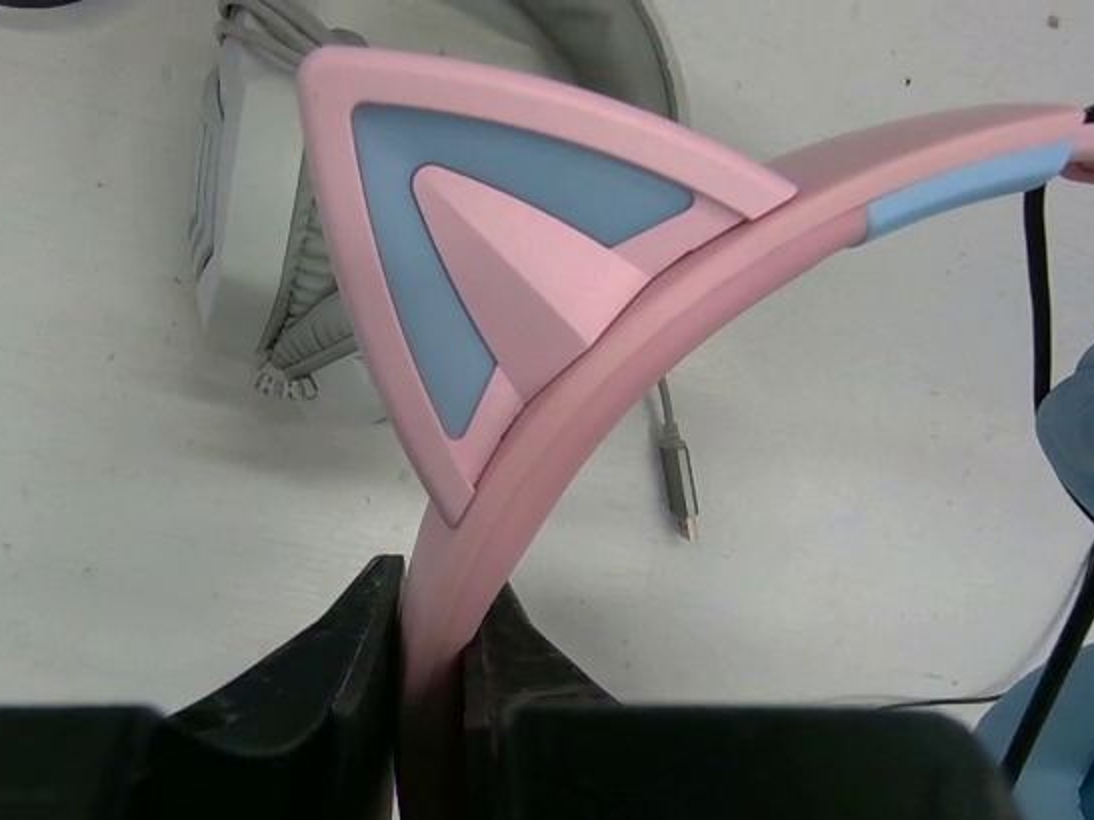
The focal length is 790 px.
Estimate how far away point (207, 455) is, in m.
0.34
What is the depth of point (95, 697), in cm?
34.9
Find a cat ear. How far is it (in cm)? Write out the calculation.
Location: (523, 223)
Edges: (324, 50), (599, 332)
Size in the image = sqrt((599 - 324)^2 + (332 - 50)^2) = 394 px
Real size ≈ 4.0 cm
Depth = focal length * real size / size in the image = 790 * 4.0 / 394 = 8.0 cm
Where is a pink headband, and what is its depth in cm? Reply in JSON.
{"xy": [623, 351], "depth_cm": 8.6}
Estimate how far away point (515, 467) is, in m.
0.09
